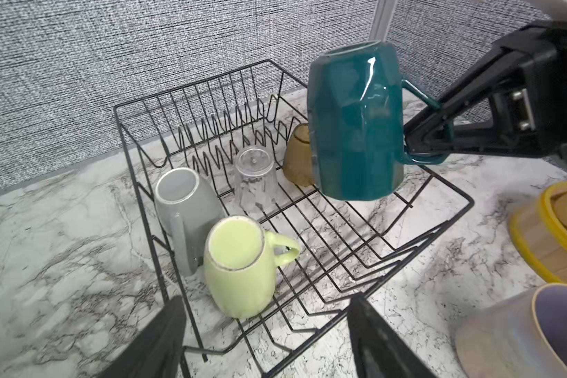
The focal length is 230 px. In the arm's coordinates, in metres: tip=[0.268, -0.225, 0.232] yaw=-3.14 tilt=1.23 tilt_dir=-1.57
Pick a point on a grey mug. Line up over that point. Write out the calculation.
Grey mug: pixel (189, 208)
Where the gripper would land: (261, 371)
Gap right in the image ≈ -0.084 m
Gap up in the image ≈ 0.129 m
Image right, in the arm's axes = (cos(yaw), sin(yaw)) = (cos(-3.14), sin(-3.14)) = (-1.000, -0.002)
Image up, in the arm's axes = (-sin(yaw), cos(yaw)) = (0.002, -1.000)
Move = gap right * image right + gap up * image up = -0.084 * (-1.000, -0.002) + 0.129 * (0.002, -1.000) = (0.084, -0.129) m
New position = tip + move = (0.268, -0.225) + (0.084, -0.129) = (0.352, -0.354) m
Length of the move = sqrt(0.084^2 + (-0.129)^2) = 0.154 m
Lined up before moving (within 0.02 m)? 0.154 >= 0.02, so no
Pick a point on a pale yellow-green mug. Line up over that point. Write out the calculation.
Pale yellow-green mug: pixel (238, 269)
Where the gripper would land: (261, 371)
Gap right in the image ≈ -0.021 m
Gap up in the image ≈ 0.057 m
Image right, in the arm's axes = (cos(yaw), sin(yaw)) = (cos(-3.14), sin(-3.14)) = (-1.000, -0.002)
Image up, in the arm's axes = (-sin(yaw), cos(yaw)) = (0.002, -1.000)
Move = gap right * image right + gap up * image up = -0.021 * (-1.000, -0.002) + 0.057 * (0.002, -1.000) = (0.021, -0.057) m
New position = tip + move = (0.268, -0.225) + (0.021, -0.057) = (0.289, -0.282) m
Length of the move = sqrt(0.021^2 + (-0.057)^2) = 0.061 m
Lined up before moving (within 0.02 m)? 0.061 >= 0.02, so no
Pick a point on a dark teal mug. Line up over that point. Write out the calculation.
Dark teal mug: pixel (354, 121)
Where the gripper would land: (261, 371)
Gap right in the image ≈ 0.066 m
Gap up in the image ≈ 0.110 m
Image right, in the arm's axes = (cos(yaw), sin(yaw)) = (cos(-3.14), sin(-3.14)) = (-1.000, -0.002)
Image up, in the arm's axes = (-sin(yaw), cos(yaw)) = (0.002, -1.000)
Move = gap right * image right + gap up * image up = 0.066 * (-1.000, -0.002) + 0.110 * (0.002, -1.000) = (-0.066, -0.110) m
New position = tip + move = (0.268, -0.225) + (-0.066, -0.110) = (0.202, -0.335) m
Length of the move = sqrt((-0.066)^2 + (-0.110)^2) = 0.128 m
Lined up before moving (within 0.02 m)? 0.128 >= 0.02, so no
